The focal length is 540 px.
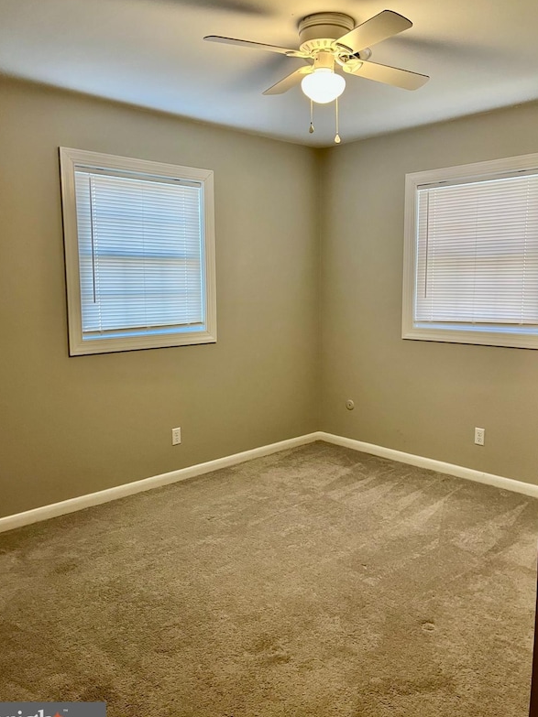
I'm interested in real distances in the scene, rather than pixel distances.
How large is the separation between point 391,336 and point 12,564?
3.07 metres

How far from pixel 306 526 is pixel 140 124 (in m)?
2.81

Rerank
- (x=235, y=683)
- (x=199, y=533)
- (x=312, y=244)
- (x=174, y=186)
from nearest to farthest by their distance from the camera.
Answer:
(x=235, y=683) → (x=199, y=533) → (x=174, y=186) → (x=312, y=244)

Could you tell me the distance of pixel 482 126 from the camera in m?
3.68

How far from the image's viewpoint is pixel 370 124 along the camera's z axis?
389 cm

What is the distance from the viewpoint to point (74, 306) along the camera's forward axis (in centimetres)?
339

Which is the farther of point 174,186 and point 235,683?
point 174,186

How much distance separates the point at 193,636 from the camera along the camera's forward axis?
2.23 meters

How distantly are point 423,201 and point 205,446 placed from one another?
8.27ft

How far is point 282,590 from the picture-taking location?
2.57 metres

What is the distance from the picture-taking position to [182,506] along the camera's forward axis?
3539mm

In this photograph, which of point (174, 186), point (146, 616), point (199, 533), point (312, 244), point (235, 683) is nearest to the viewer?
point (235, 683)

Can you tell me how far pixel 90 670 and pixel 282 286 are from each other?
3223 millimetres

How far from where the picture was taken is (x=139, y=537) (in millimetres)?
3111

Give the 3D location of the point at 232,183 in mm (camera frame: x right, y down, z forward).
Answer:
(-282, -1352, 4152)

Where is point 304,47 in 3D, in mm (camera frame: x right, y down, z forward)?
(160, -1394, 2397)

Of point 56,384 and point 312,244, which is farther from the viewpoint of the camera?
point 312,244

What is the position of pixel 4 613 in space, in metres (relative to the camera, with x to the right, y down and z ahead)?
(-1.17, 1.12, 2.39)

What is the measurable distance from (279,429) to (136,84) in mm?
2877

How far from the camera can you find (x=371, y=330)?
452 centimetres

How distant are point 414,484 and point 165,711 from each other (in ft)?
8.16

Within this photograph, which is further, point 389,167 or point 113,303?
point 389,167

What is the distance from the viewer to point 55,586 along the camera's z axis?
8.56 ft
